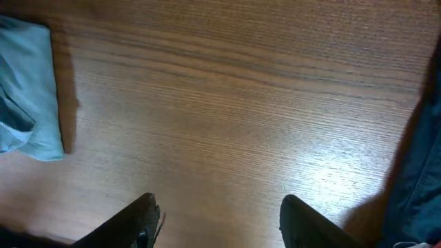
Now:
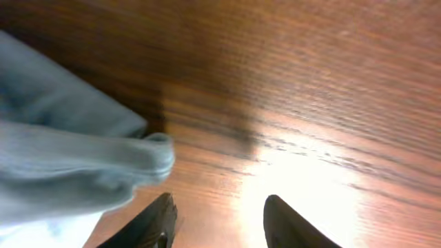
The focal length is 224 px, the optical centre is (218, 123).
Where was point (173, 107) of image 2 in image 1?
[129, 38]
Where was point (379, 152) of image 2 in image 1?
[238, 52]
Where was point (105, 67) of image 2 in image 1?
[98, 22]
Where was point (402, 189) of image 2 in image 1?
[261, 75]
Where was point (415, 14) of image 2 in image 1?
out of view
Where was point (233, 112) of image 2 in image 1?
[156, 37]
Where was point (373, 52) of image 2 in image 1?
out of view
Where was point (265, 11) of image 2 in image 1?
out of view
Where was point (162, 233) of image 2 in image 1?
on the gripper
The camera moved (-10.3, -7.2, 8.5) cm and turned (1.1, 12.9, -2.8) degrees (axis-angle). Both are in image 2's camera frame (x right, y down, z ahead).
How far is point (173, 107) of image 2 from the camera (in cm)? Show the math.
Match in image 1: (129, 38)
Lens distortion: small
Without the rotation = (129, 38) rotated by (-1.1, -12.9, 2.8) degrees = (70, 27)
Shift in x = 70 - 173 = -103 px
Pixels from centre = 70 - 218 = -148 px
Depth = (focal length * move right - pixels from centre * move ahead) / shift = (224 * (-10.3) - (-148) * 8.5) / (-103) = (-2307.2 - (-1258)) / (-103) = -1049.2 / (-103) = 10.2 cm
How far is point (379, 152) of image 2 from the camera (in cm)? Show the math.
Match in image 1: (238, 52)
Lens distortion: small
Without the rotation = (238, 52) rotated by (-1.1, -12.9, 2.8) degrees = (191, 56)
Shift in x = 191 - 379 = -188 px
Pixels from centre = 191 - 218 = -27 px
Depth = (focal length * move right - pixels from centre * move ahead) / shift = (224 * (-10.3) - (-27) * 8.5) / (-188) = (-2307.2 - (-229.5)) / (-188) = -2077.7 / (-188) = 11.1 cm
